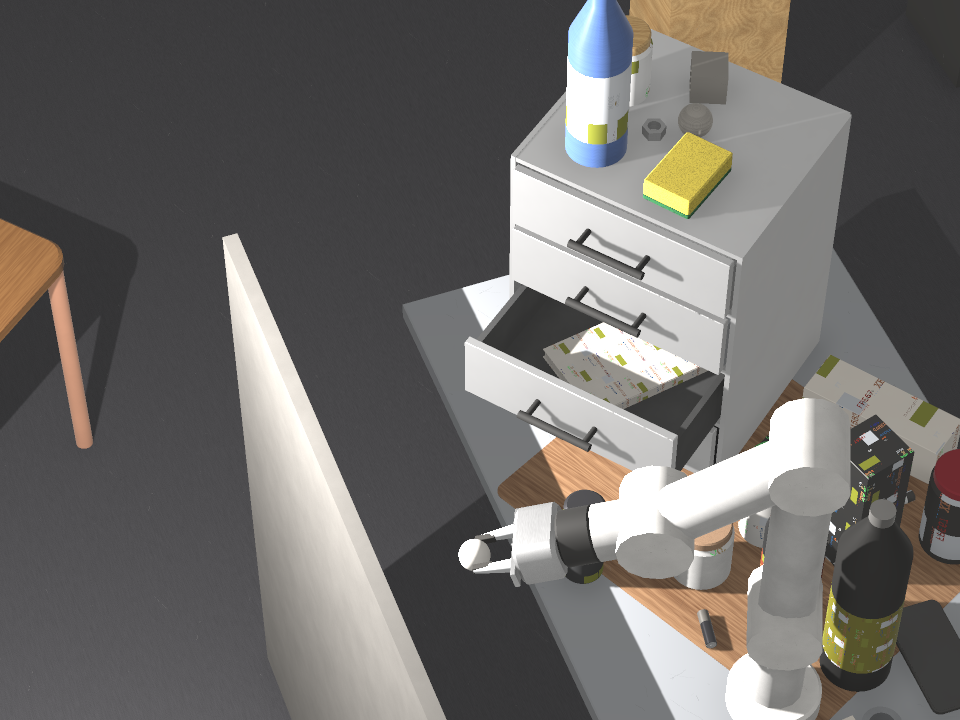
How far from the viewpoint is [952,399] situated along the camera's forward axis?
182.23 inches

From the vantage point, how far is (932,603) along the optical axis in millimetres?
3433

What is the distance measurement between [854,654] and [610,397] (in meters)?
0.458

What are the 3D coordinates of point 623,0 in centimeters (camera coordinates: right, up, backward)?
(27.5, 68.8, -526.4)

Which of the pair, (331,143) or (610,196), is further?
(331,143)

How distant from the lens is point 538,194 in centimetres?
335.1

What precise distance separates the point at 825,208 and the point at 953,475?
0.373 metres

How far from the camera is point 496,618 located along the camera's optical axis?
14.247 ft

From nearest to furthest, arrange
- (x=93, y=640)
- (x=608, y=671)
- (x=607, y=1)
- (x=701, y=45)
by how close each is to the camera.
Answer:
(x=607, y=1), (x=608, y=671), (x=93, y=640), (x=701, y=45)

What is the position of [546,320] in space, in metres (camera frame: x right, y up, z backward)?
(0.087, 0.052, -3.592)

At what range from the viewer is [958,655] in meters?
3.383

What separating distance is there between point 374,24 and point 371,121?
26.0 centimetres

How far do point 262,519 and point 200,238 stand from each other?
3.480 feet

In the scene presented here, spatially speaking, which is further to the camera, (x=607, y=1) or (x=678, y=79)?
(x=678, y=79)

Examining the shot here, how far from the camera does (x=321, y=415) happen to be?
4.608 metres

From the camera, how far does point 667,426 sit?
347.8 cm

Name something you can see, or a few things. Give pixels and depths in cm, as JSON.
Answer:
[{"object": "sponge", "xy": [687, 175], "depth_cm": 328.4}]

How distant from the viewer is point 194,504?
4488 mm
